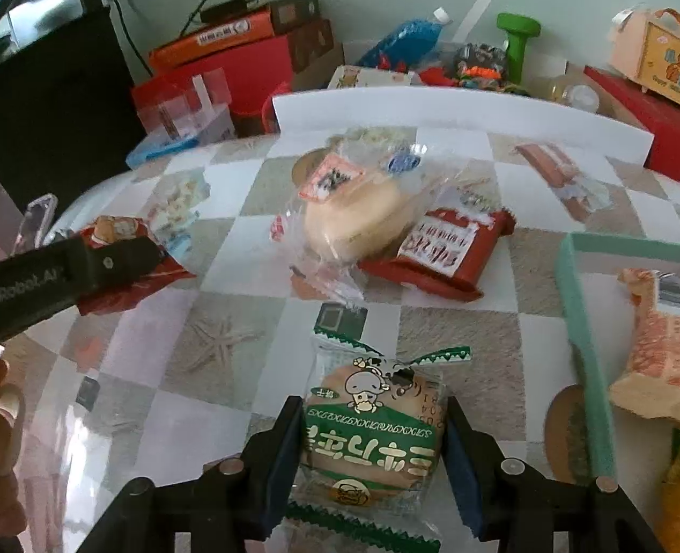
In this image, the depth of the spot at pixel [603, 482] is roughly 5.0 cm.
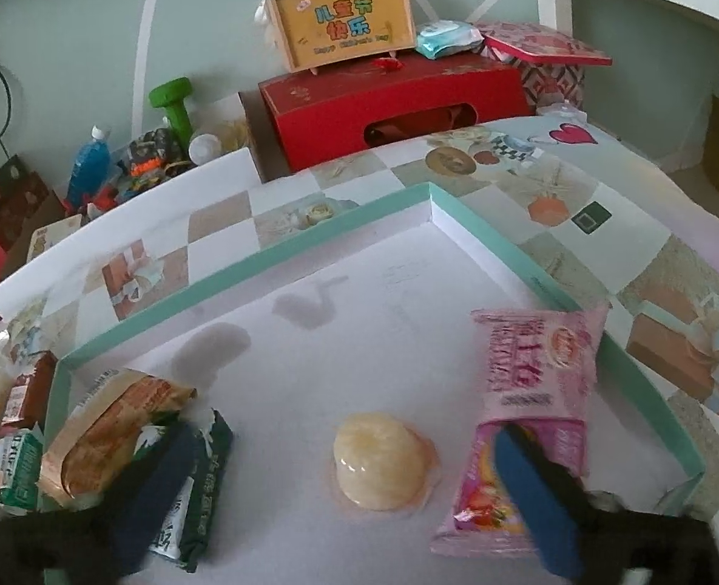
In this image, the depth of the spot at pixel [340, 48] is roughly 46.3 cm.
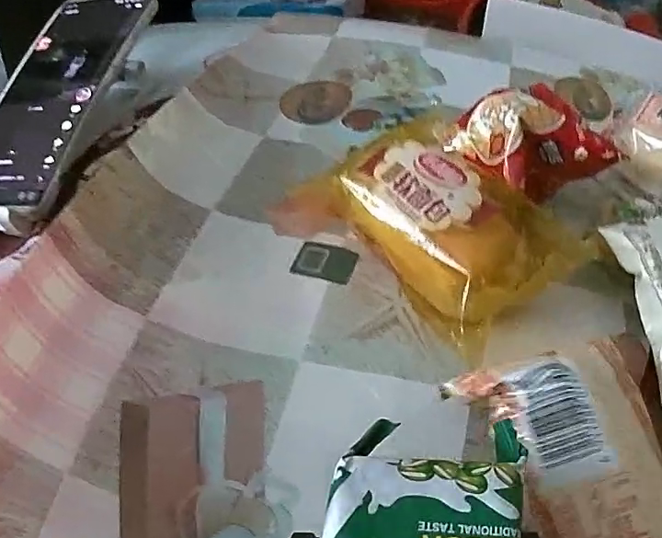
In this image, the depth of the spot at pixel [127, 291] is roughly 20.7 cm.
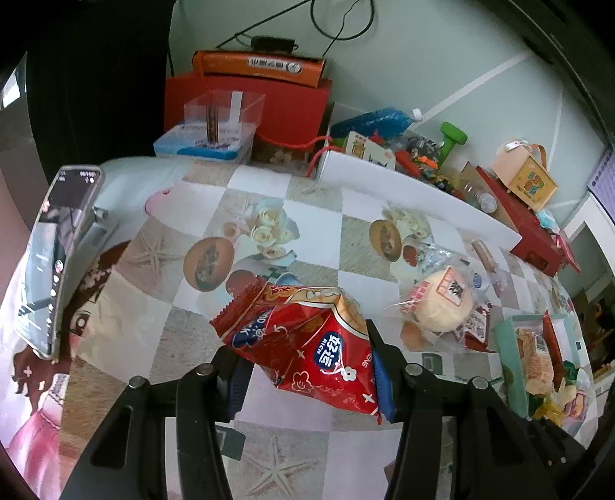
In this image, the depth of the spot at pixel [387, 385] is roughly 7.1 cm.
